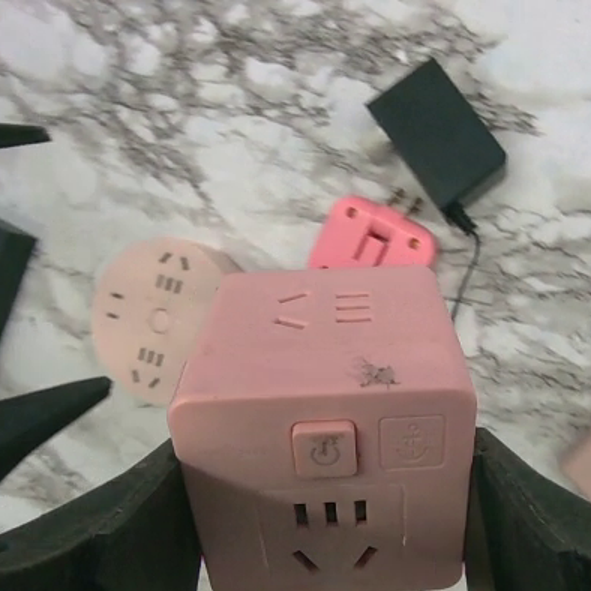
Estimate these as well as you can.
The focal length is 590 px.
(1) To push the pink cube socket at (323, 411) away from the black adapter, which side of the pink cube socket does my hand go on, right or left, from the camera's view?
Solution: right
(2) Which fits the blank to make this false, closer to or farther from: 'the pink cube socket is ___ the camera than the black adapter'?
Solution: farther from
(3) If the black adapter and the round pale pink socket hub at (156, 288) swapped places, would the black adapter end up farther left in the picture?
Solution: yes
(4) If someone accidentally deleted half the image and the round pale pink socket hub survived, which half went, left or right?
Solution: right
